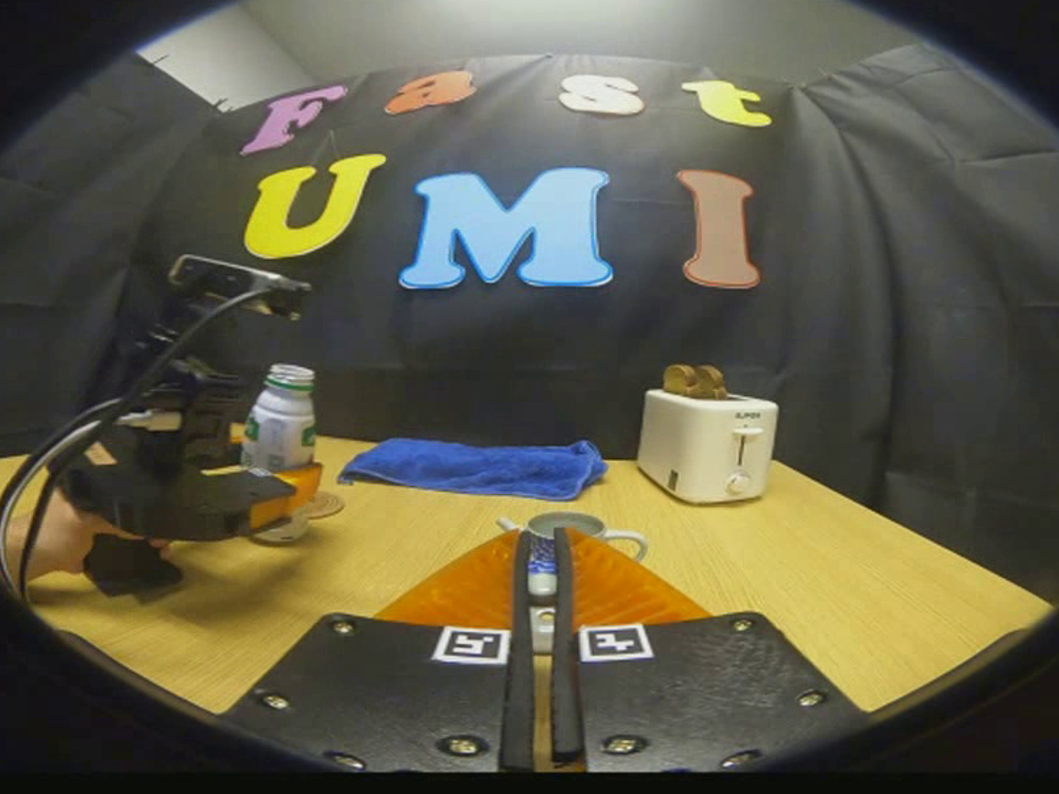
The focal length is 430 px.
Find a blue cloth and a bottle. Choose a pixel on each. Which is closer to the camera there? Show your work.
Blue cloth: pixel (497, 470), depth ~ 55.2 cm
Bottle: pixel (281, 414), depth ~ 28.8 cm
Depths: 28.8 < 55.2
Closer to the camera: bottle
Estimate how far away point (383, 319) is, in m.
0.716
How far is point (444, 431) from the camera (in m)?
0.747
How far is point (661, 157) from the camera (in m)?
0.608
